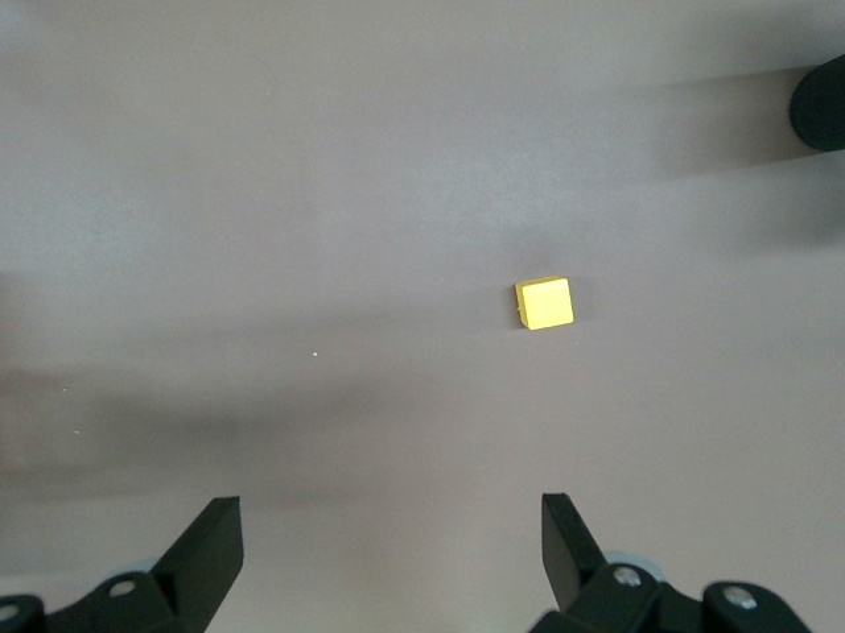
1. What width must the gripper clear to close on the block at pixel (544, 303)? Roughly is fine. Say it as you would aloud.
Six centimetres.
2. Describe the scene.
A small yellow block sits on a plain grey surface with a few tiny pale specks. Two black gripper fingers reach in from the bottom edge. Part of a dark, rounded object shows at the upper right, with soft shadows around it.
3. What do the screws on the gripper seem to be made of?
They seem to be made of shiny metal.
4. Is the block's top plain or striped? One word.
Plain
